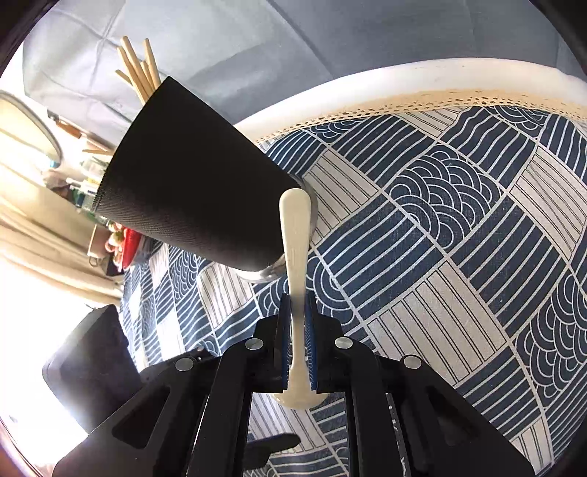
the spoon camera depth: 121 millimeters
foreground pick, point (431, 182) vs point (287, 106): point (431, 182)
